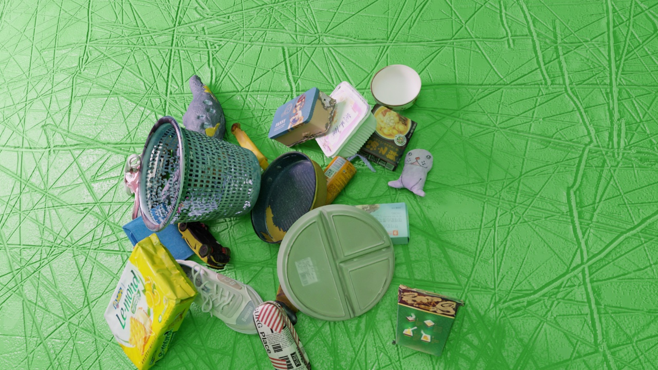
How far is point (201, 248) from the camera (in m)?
0.974
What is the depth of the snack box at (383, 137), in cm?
103.7
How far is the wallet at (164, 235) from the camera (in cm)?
101.6
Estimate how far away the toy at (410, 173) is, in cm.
100.7
